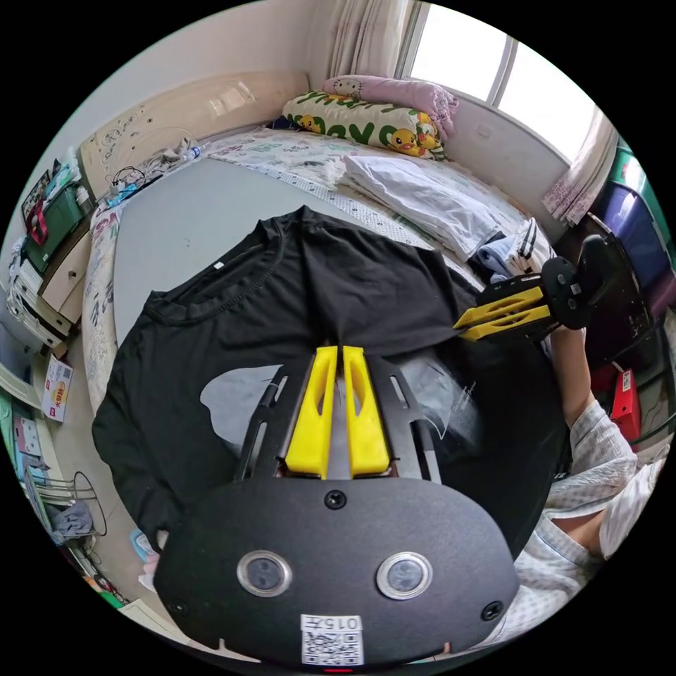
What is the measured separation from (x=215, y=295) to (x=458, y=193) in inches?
26.56

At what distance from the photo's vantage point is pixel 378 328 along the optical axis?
9.51 inches

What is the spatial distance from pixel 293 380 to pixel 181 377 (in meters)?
0.21

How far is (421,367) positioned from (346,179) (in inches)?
20.37

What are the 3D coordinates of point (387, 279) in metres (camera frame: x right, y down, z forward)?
(0.071, -0.096, 0.277)

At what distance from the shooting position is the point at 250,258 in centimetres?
27.8

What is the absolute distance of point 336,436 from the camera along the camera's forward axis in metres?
0.19

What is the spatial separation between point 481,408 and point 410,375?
0.389 ft

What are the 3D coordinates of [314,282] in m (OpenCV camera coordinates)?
(-0.034, -0.084, 0.260)

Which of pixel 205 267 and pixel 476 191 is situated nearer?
pixel 205 267

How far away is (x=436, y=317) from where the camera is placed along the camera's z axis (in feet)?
0.85

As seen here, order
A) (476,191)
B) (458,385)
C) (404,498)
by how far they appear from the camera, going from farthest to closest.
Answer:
(476,191)
(458,385)
(404,498)

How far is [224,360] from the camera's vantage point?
21.4 cm

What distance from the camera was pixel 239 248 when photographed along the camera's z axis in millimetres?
286

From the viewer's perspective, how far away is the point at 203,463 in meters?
0.17

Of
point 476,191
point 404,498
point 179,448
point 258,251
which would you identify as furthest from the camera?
point 476,191

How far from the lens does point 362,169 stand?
0.37m

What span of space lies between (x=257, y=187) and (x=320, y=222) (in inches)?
11.49

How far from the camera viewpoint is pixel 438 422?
20.8cm

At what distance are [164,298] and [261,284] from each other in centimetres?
16.5

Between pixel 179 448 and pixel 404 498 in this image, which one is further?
pixel 179 448

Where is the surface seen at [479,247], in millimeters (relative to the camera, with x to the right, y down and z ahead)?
(312, -215, 343)
